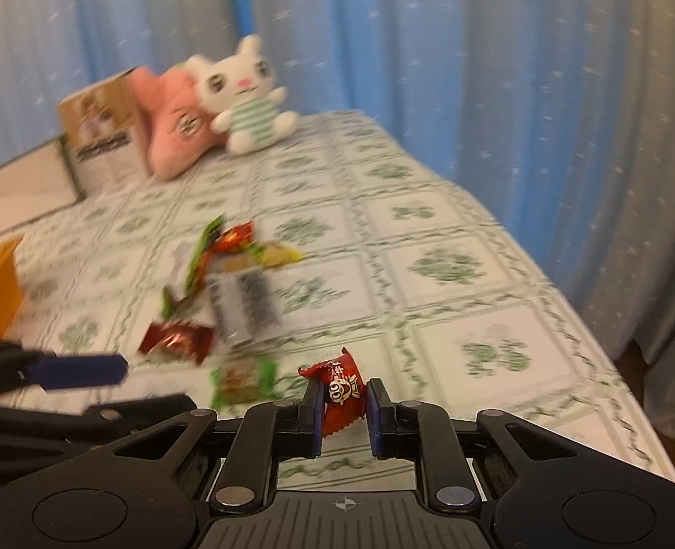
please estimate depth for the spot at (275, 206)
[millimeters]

About 378 mm

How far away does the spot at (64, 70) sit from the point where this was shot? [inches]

About 26.7 in

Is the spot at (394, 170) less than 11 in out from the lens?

No

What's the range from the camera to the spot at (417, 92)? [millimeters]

About 723 mm

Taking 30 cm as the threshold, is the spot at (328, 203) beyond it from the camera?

Yes

